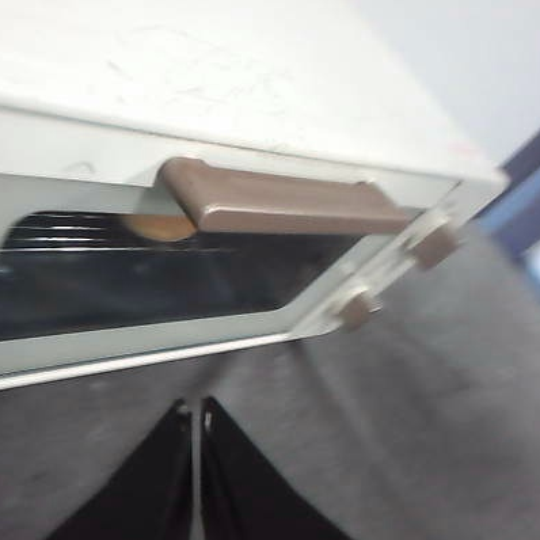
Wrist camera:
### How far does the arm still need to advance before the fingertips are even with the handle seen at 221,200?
0.089 m ahead.

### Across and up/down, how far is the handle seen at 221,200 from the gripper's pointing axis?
You'd move 0.008 m to the right and 0.021 m up.

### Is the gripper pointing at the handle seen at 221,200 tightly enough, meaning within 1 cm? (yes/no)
No

